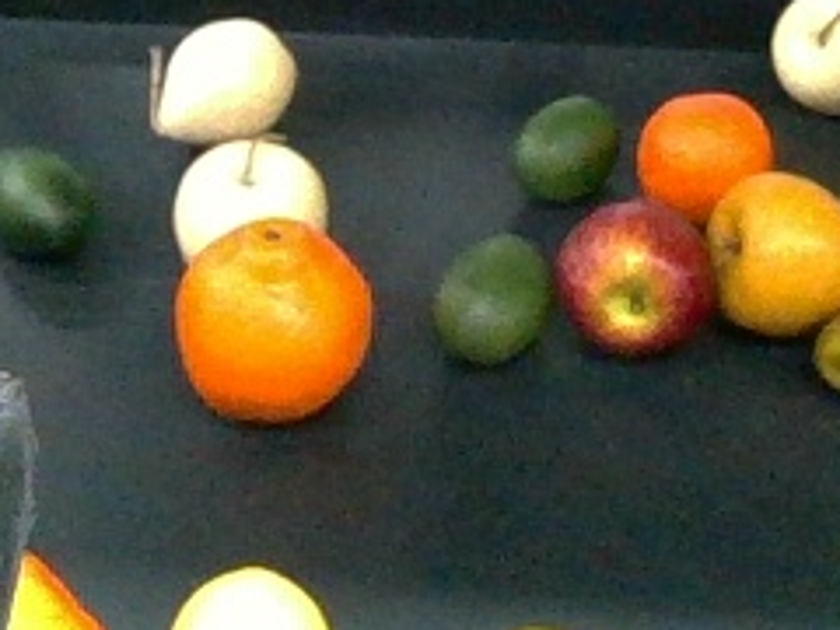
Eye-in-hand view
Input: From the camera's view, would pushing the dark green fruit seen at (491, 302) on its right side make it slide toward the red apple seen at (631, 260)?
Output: no
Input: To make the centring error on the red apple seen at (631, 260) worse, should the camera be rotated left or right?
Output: left
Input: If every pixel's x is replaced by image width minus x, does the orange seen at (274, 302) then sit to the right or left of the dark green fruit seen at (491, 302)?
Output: right
